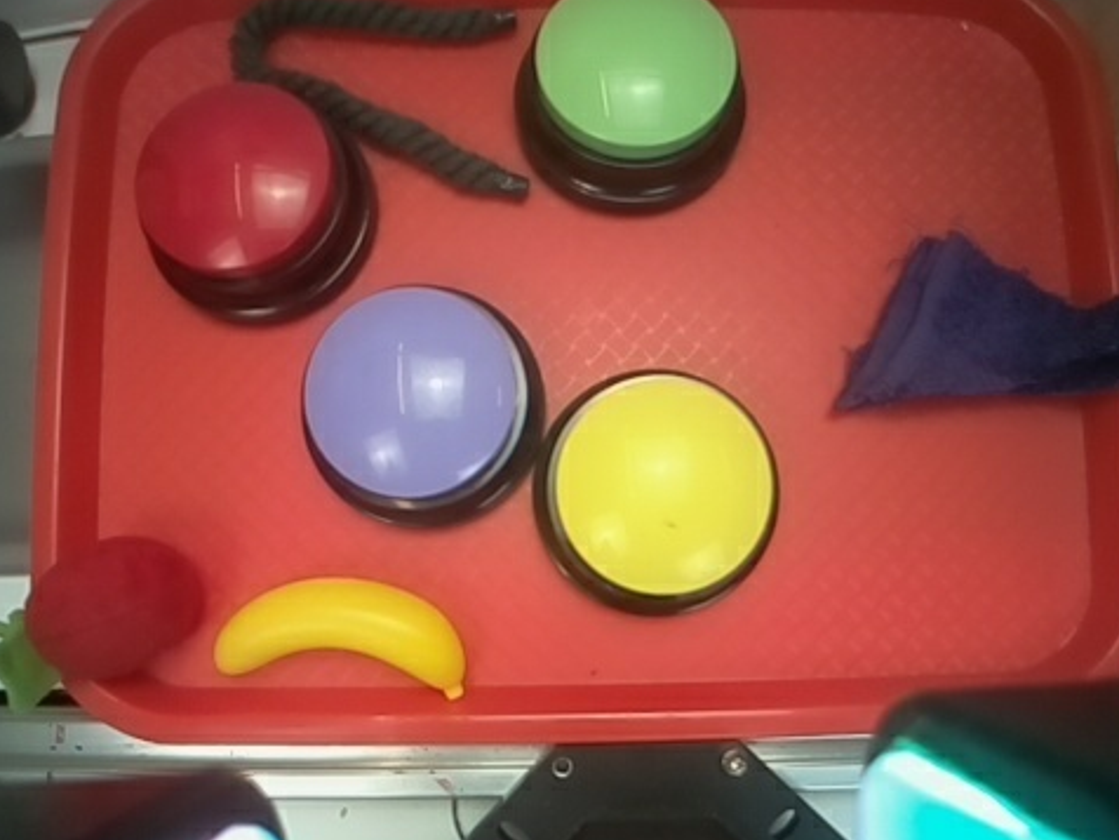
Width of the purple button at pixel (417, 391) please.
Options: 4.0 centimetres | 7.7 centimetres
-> 7.7 centimetres
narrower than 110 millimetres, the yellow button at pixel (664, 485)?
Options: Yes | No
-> Yes
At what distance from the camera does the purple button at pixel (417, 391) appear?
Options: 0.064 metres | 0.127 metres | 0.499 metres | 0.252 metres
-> 0.252 metres
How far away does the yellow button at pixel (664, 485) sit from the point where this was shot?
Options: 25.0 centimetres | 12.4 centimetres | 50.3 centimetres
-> 25.0 centimetres
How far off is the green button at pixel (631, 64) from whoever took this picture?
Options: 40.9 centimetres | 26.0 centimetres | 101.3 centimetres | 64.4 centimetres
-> 26.0 centimetres
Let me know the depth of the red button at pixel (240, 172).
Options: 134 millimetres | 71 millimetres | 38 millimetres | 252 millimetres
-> 252 millimetres
